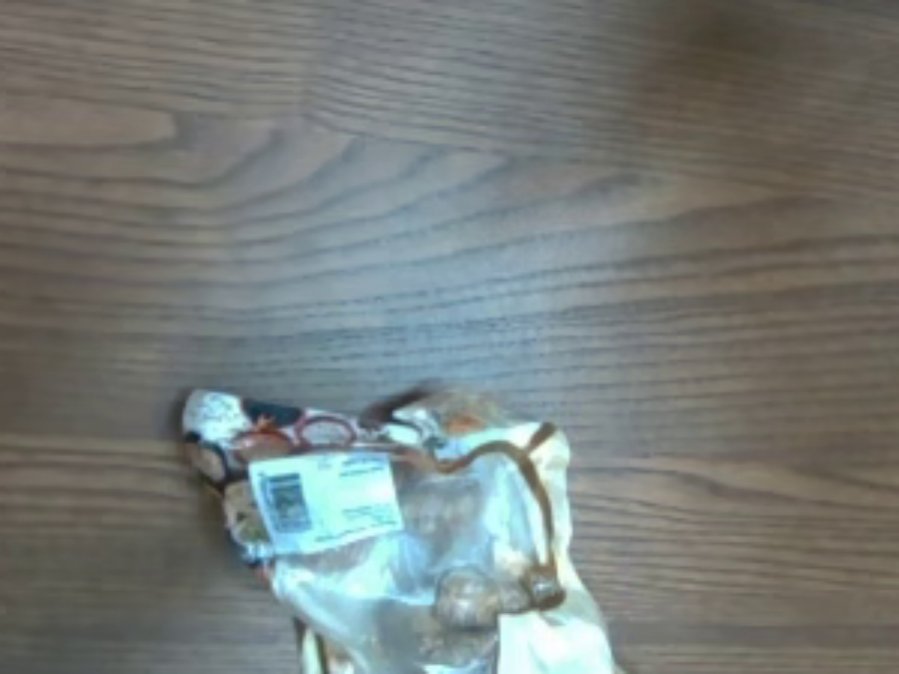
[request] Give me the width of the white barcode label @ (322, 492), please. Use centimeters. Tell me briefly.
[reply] The white barcode label @ (322, 492) is roughly 4.8 centimeters across.
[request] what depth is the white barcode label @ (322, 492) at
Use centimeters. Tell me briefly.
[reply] Measured from the camera, the white barcode label @ (322, 492) is 34.6 centimeters away.
